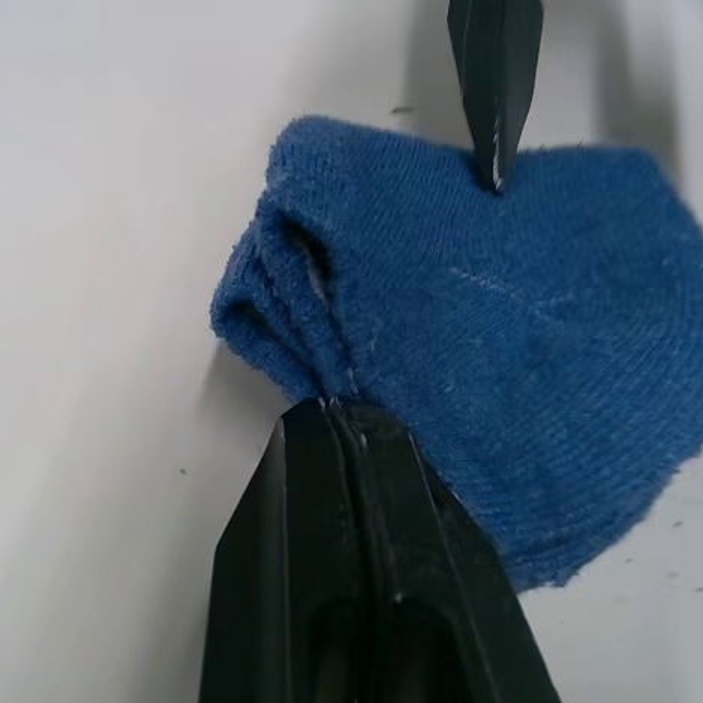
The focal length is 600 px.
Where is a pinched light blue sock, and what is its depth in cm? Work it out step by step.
Location: (547, 329)
Endpoints: (289, 126), (685, 458)
Apparent size = √((685 - 289)² + (458 - 126)²) = 517 px
Real size ≈ 9.1 cm
Distance from the camera = focal length × real size / apparent size = 600 × 9.1 / 517 = 10.6 cm
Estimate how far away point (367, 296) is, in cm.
10.4
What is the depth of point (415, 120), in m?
0.17
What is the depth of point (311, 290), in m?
0.10
